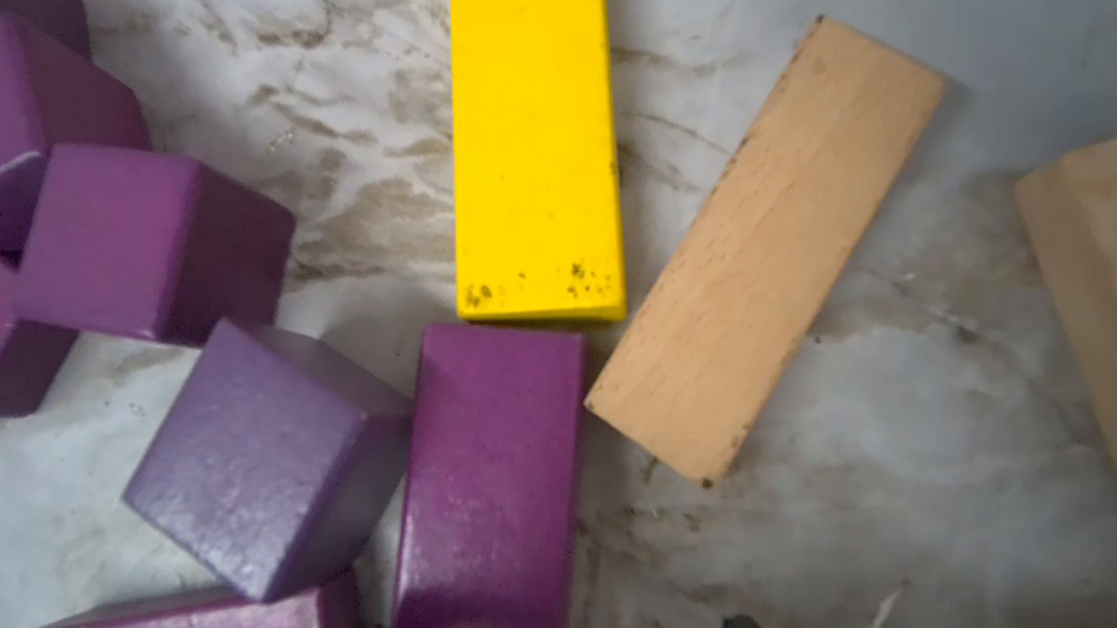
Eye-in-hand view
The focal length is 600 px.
Horizontally in the photo, is the path from the tan bar near (767, 242) to the yellow bar near (533, 63) to the right or to the left? -> Left
In the image, should the tan bar near (767, 242) move up or down to reach the yellow bar near (533, 63)? -> Up
Would a finger opening of 0.048 metres be too small for the tan bar near (767, 242)? -> No
The purple bar near (488, 499) doesn't move. Which way, right or left, does the tan bar near (767, 242) need to travel in the image to reach it? -> Left
What vertical direction in the picture is the purple bar near (488, 499) from the yellow bar near (533, 63), up or down? -> Down
